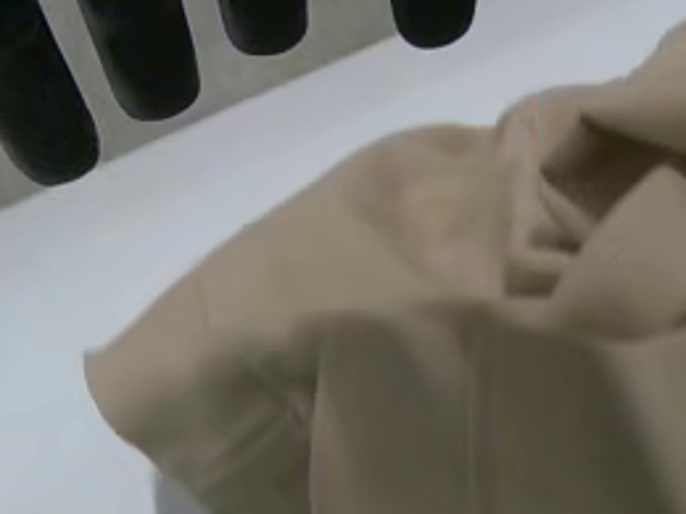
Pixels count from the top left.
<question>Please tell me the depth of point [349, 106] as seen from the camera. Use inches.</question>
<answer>26.5in</answer>
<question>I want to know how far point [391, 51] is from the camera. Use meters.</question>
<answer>0.761m</answer>
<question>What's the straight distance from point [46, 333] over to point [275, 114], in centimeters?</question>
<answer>26.7cm</answer>
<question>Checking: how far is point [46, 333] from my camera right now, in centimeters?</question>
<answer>51.5cm</answer>
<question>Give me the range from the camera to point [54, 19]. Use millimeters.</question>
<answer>746mm</answer>
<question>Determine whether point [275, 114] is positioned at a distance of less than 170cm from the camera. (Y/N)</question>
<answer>Y</answer>
